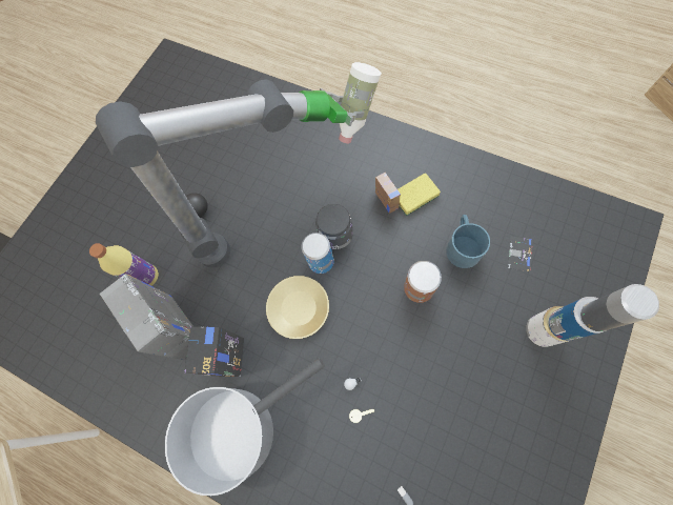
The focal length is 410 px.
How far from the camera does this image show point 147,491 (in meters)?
1.521

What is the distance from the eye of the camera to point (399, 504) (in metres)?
0.860

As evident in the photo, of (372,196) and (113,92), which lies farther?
(113,92)

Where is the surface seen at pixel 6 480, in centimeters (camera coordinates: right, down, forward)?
(-92.1, 63.6, 114.0)

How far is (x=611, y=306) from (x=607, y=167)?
1472 mm

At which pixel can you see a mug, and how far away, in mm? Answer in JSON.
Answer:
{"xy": [467, 244], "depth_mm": 1030}

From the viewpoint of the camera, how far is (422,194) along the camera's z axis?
1.063 meters

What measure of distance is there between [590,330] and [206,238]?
805 millimetres

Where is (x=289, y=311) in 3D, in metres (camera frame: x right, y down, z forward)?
(-0.116, 0.147, 1.009)

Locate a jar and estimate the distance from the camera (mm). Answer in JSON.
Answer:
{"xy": [334, 225], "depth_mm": 973}

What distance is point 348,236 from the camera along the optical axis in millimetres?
1010

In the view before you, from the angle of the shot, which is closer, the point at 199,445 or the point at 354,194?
the point at 199,445

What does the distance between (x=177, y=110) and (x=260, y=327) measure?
54.3cm

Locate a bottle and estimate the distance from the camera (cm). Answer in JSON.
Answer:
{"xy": [124, 263], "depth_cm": 93.1}

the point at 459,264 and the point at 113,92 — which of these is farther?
the point at 113,92

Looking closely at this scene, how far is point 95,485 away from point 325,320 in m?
1.273

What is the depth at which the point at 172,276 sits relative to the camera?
42.07 inches

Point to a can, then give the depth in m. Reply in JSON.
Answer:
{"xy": [620, 308], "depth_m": 0.614}

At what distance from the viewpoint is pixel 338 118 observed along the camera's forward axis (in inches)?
32.96

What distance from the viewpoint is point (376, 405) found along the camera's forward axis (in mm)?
927

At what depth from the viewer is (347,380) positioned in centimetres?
92.9
